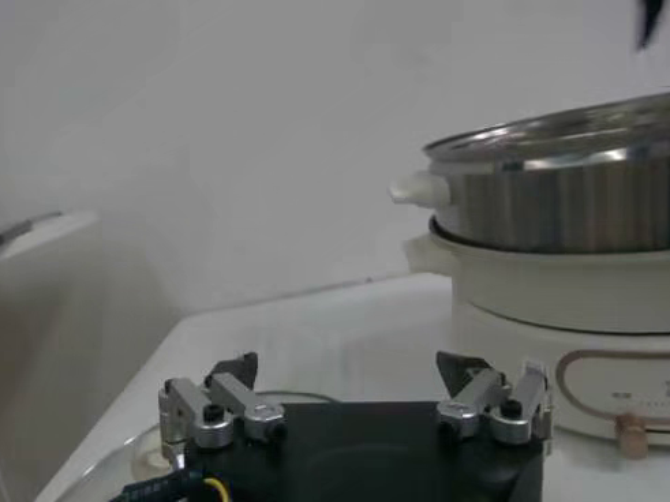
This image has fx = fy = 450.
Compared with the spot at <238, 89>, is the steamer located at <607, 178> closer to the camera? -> Yes
